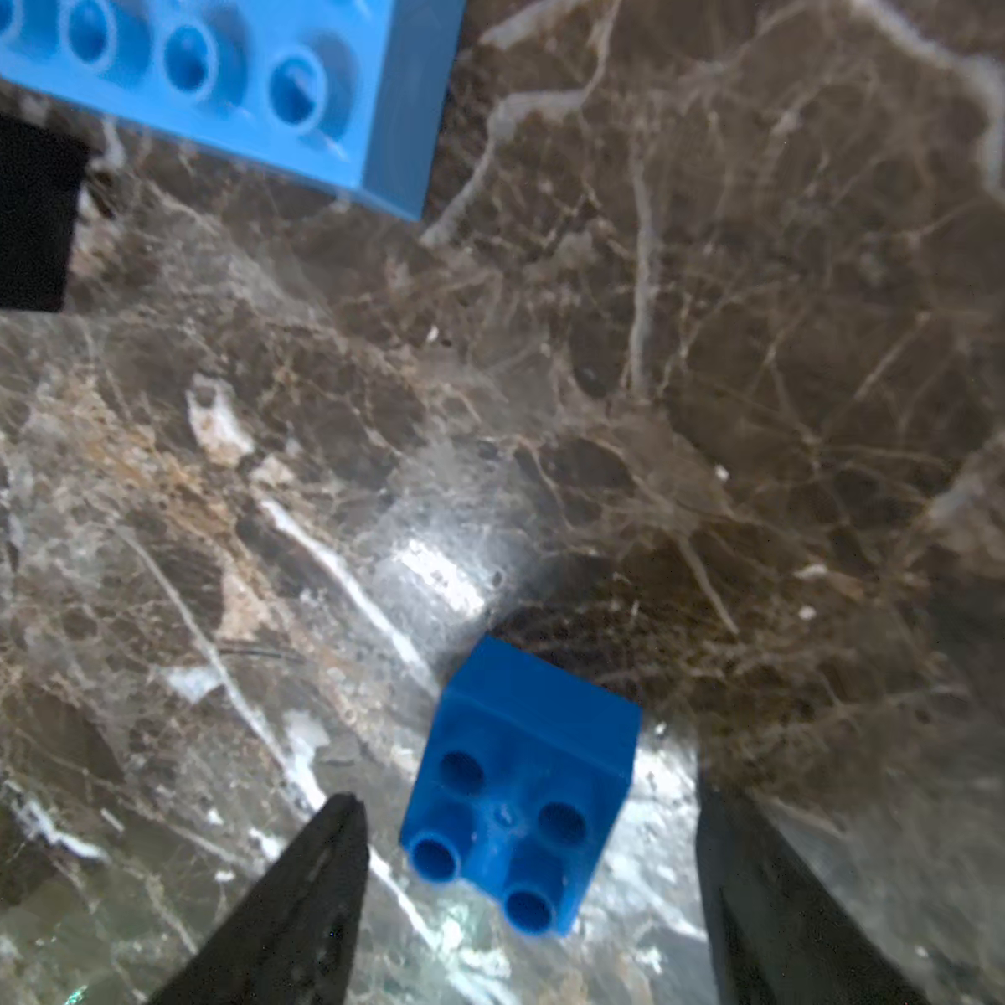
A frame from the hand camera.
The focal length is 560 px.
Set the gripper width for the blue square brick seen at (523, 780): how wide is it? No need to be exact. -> Approximately 3cm.
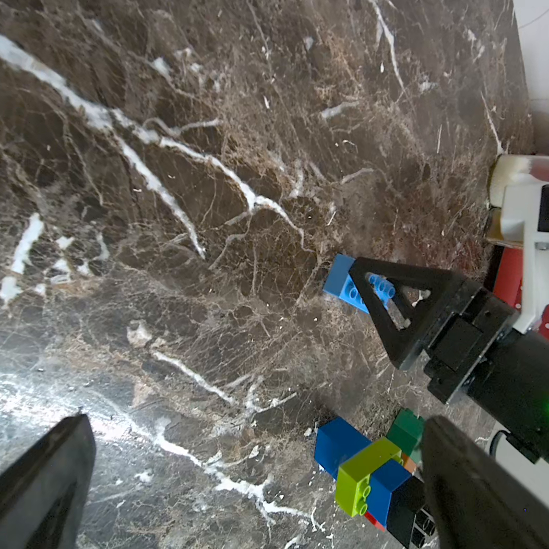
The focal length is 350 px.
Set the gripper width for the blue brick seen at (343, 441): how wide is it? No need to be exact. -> Approximately 4cm.
